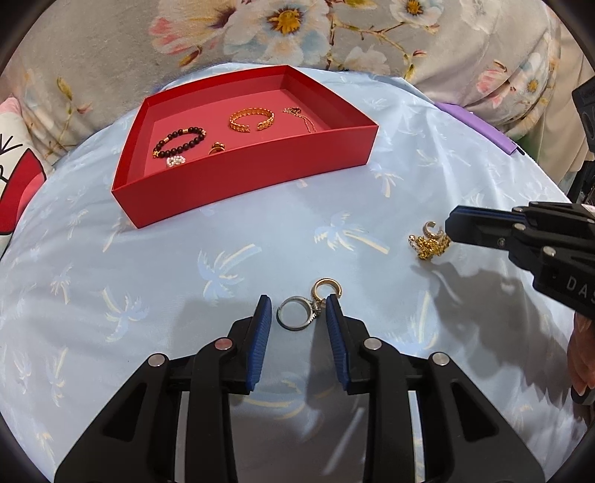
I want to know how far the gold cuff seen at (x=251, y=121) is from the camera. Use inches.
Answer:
The camera is 10.5 in from the gold cuff seen at (x=251, y=121).
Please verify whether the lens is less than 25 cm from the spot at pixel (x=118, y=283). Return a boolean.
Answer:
true
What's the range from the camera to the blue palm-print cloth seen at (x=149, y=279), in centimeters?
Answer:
It's about 13.6 cm away.
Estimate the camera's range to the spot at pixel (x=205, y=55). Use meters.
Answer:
It's about 0.306 m away.
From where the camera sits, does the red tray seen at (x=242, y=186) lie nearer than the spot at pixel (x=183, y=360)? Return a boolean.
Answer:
false
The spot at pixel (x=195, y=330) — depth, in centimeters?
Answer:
11.6 cm from the camera.
